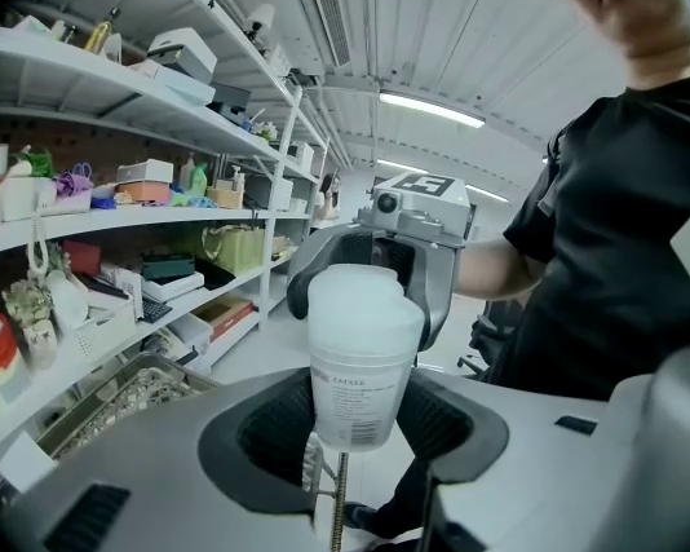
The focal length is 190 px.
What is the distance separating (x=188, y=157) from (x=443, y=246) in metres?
1.651

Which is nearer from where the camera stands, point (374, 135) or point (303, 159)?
point (303, 159)

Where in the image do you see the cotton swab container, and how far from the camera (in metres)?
(362, 375), 0.079 metres

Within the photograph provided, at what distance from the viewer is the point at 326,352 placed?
82mm

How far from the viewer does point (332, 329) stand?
3.12 inches

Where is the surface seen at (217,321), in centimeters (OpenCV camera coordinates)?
(-85.9, 30.6, 118.5)

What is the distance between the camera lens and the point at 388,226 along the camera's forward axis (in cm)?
16.4

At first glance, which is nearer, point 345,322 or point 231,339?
point 345,322

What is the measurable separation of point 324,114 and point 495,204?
14.900 feet

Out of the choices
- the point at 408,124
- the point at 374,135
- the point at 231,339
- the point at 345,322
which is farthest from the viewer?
the point at 374,135

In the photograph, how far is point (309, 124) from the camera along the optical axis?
1450 mm

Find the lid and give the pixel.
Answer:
[362,308]

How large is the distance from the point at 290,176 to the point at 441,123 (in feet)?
7.898

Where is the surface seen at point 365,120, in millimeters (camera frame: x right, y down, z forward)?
(329, -2777, 2926)

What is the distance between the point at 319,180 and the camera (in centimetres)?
212.6

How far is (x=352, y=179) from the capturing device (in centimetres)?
478.4

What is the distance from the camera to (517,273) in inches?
9.79

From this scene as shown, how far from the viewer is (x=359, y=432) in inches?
3.61

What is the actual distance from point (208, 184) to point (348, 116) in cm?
287.8
